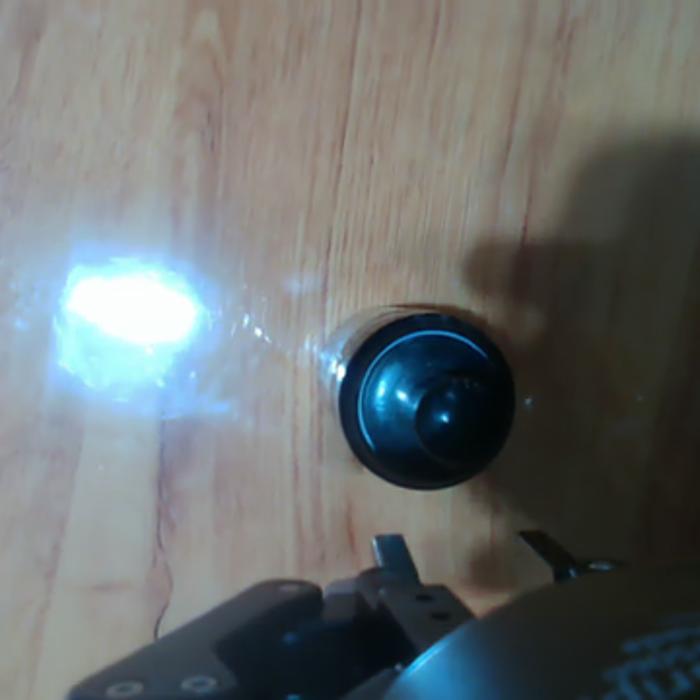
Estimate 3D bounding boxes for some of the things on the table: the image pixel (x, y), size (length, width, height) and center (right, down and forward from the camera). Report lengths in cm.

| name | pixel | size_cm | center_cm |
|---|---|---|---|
| black round bottle | [424, 397] | [6.1, 5.6, 15.5] | [1.8, 1.3, 35.1] |

